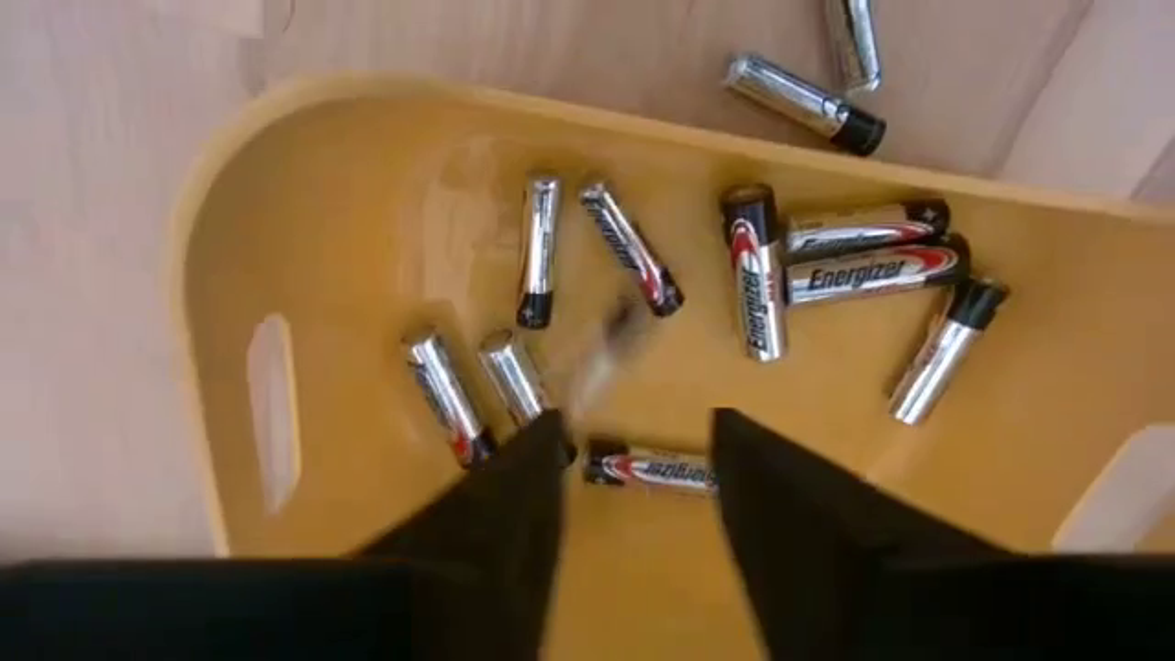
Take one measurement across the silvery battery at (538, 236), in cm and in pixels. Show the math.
Actual size ≈ 4.1 cm
Edges: (532, 328), (543, 176)
Size in pixels = √((543 − 532)² + (328 − 176)²) = 152 px
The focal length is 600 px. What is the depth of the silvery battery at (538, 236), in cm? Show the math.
Distance from the camera = focal length × actual size / size in pixels = 600 × 4.1 / 152 = 16.2 cm
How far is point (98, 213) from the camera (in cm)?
14.6
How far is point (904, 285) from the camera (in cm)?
15.9
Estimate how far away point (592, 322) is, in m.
0.170
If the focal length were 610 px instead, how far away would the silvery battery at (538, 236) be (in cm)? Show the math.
Distance from the camera = focal length × actual size / size in pixels = 610 × 4.1 / 152 = 16.5 cm
